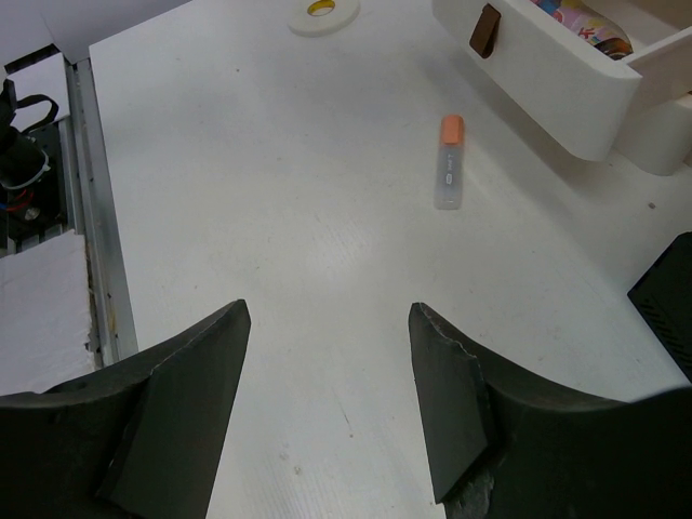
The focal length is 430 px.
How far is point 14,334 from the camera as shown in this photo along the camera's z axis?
43.3cm

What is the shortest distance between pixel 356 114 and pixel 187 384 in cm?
46.2

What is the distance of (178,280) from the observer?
0.43 m

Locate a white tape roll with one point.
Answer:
(323, 12)

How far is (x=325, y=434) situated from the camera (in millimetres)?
329

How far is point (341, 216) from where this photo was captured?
0.43 meters

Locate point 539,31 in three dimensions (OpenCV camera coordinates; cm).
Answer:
(13.8, -16.7, 29.9)

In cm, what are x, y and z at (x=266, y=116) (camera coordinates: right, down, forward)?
(-10.1, -18.9, 53.4)

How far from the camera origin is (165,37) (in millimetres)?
679

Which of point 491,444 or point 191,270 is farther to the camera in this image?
point 191,270

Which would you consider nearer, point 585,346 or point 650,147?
point 585,346

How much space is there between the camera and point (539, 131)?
0.44 metres

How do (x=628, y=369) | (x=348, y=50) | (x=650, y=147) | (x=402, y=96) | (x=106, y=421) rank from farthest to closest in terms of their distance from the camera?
(x=348, y=50) → (x=402, y=96) → (x=650, y=147) → (x=628, y=369) → (x=106, y=421)

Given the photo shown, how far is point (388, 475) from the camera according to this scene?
0.31 metres

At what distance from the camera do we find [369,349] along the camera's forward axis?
357 millimetres

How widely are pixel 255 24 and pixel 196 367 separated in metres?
0.69

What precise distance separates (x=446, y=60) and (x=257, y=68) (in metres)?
0.26

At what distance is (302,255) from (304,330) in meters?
0.08
